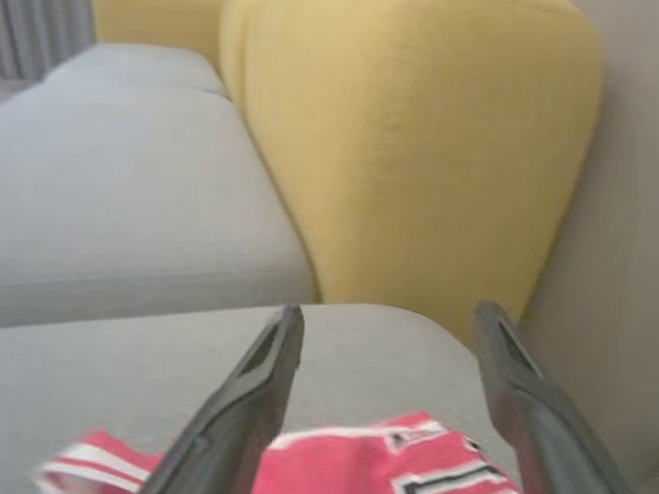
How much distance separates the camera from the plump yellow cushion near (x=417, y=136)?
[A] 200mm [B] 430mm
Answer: B
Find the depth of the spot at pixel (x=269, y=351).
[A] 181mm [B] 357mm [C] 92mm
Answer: C
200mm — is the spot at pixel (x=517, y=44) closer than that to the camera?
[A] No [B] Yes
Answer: A
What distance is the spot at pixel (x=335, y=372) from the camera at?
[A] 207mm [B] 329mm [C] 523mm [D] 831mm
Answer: B
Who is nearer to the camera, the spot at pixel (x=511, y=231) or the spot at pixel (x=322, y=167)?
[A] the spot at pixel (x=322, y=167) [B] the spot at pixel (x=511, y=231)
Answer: B
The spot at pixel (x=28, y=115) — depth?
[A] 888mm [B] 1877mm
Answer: A
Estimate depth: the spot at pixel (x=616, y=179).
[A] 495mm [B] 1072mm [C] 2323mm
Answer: A
